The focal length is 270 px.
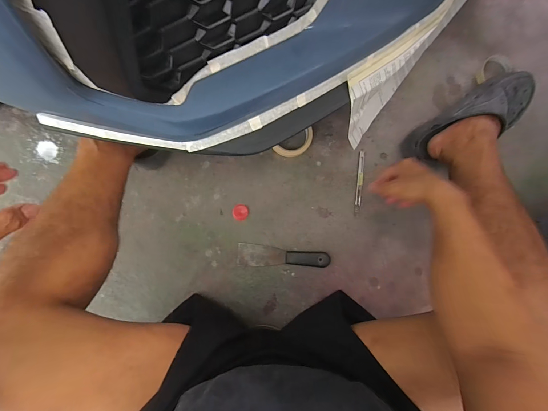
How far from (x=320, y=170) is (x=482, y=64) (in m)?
0.463

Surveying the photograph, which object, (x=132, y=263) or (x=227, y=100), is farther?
(x=132, y=263)

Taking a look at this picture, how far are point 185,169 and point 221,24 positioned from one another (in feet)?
1.134

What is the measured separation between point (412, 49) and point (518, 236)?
333mm

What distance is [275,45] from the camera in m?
0.346

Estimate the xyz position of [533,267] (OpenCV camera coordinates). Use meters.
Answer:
(0.361, 0.087, 0.370)

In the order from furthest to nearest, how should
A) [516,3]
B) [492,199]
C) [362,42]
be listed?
[516,3], [492,199], [362,42]

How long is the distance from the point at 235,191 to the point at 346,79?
315 millimetres

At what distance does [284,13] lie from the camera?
318 mm

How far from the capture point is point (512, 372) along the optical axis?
0.243 meters

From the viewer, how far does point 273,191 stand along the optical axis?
597mm

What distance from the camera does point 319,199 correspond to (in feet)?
1.985

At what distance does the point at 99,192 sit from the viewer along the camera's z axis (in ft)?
1.417

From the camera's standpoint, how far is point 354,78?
41.3 centimetres

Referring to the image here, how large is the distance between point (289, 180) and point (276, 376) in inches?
14.90

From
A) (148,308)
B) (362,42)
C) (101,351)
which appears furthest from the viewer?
(148,308)

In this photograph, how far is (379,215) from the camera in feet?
1.994

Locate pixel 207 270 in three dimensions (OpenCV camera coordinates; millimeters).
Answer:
(-144, 141, 575)

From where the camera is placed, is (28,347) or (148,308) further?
(148,308)

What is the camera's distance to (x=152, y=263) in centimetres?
56.9

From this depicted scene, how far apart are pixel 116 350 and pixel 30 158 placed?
1.552ft

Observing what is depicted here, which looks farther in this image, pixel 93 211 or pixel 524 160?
pixel 524 160

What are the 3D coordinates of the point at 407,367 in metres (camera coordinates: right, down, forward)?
(0.190, 0.231, 0.377)
